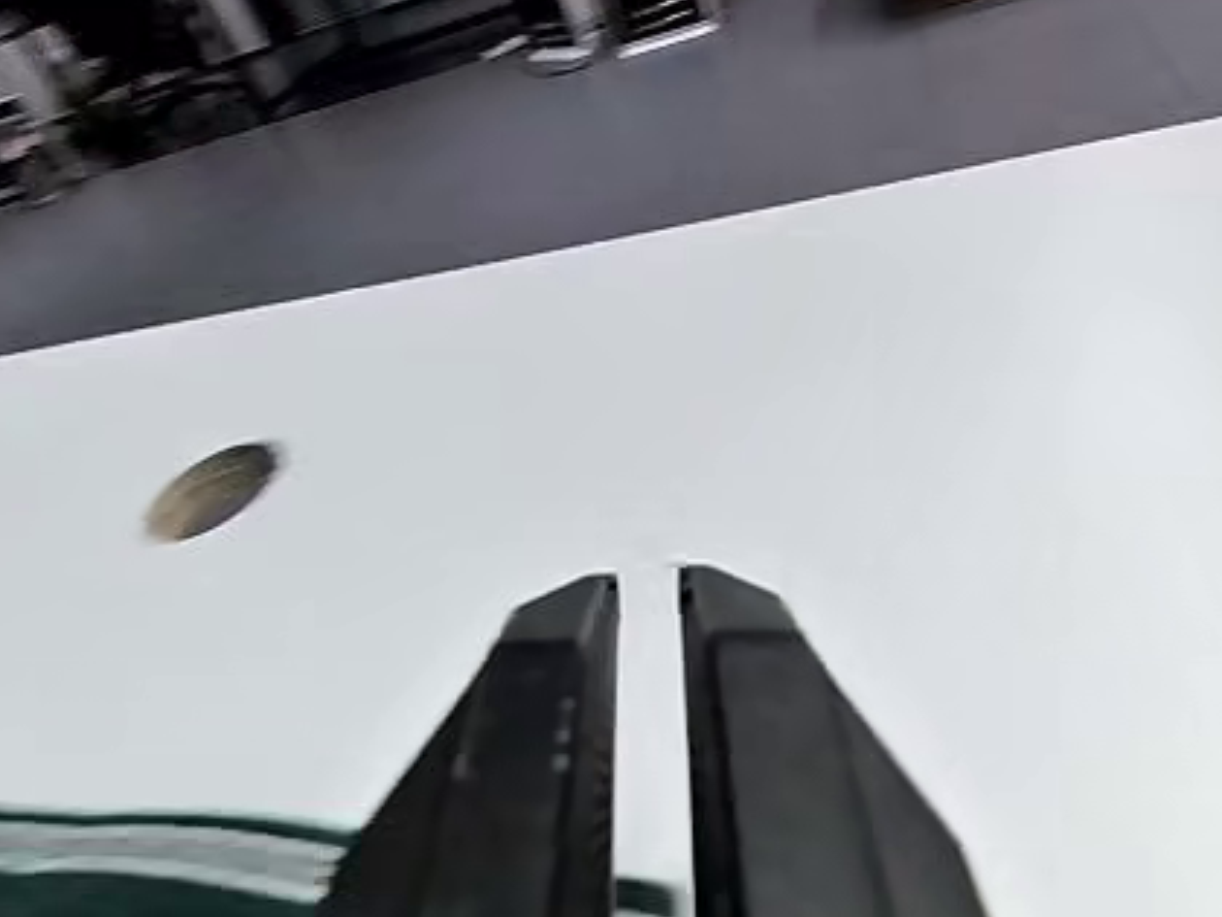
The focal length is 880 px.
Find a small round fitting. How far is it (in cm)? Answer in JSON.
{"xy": [216, 487], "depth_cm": 32.5}
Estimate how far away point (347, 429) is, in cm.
32.8
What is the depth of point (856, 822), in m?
0.06
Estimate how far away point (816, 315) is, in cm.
29.7
